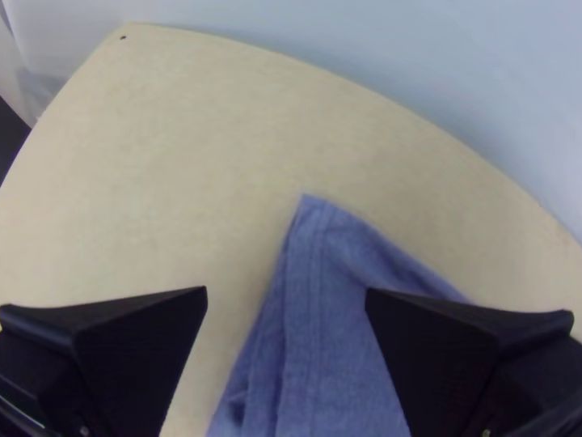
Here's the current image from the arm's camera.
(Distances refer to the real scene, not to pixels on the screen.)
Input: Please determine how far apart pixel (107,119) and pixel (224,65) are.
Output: 10.8 centimeters
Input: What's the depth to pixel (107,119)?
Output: 18.2 centimeters
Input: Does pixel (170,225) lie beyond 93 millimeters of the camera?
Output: yes
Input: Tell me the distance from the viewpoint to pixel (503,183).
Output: 22.2 centimeters
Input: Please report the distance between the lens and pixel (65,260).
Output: 14.8 centimeters
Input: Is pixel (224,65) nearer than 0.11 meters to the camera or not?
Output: no
